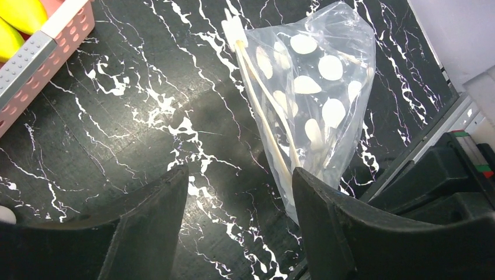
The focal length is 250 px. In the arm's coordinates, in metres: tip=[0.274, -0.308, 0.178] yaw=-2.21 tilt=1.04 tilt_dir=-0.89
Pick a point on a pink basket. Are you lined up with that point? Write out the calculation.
Pink basket: pixel (71, 34)
Spot straight below the gripper: (187, 171)
Offset right in the image ~ -0.118 m
Offset up in the image ~ 0.127 m
Image right, in the arm's axes = (cos(yaw), sin(yaw)) = (cos(-2.21), sin(-2.21)) = (-0.597, -0.803)
Image up, in the arm's axes = (-sin(yaw), cos(yaw)) = (0.803, -0.597)
Move = offset right * image right + offset up * image up = -0.118 * (-0.597, -0.803) + 0.127 * (0.803, -0.597) = (0.172, 0.019) m
Target = tip + move = (0.274, -0.308) + (0.172, 0.019) = (0.446, -0.289) m
Length of the move = sqrt(0.172**2 + 0.019**2) = 0.173 m
Lined up (within 0.02 m)? 0.173 >= 0.02, so no
